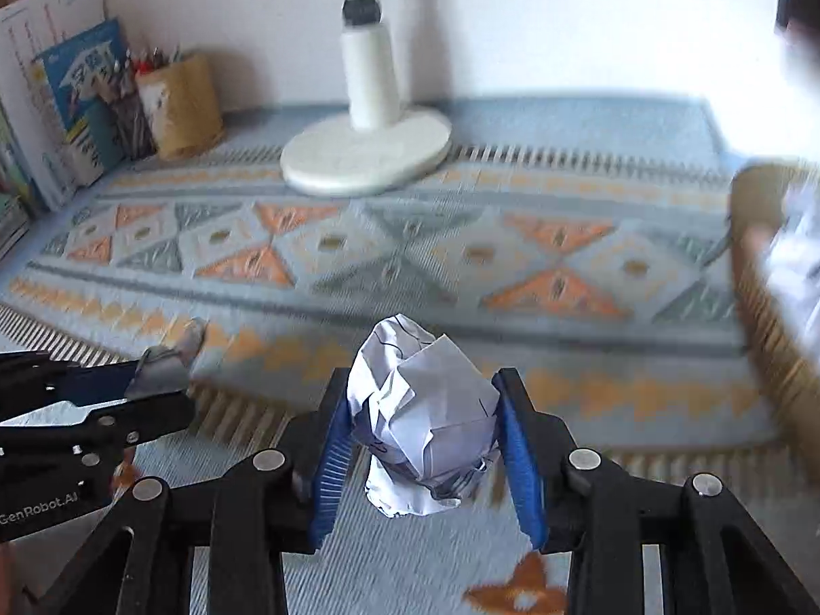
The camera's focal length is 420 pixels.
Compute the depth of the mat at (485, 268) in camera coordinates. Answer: Approximately 23.5cm.
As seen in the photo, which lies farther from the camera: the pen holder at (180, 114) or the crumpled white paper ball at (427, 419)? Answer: The pen holder.
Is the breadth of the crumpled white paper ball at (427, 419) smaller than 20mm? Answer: No.
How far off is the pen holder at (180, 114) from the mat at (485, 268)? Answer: Approximately 39.8cm.
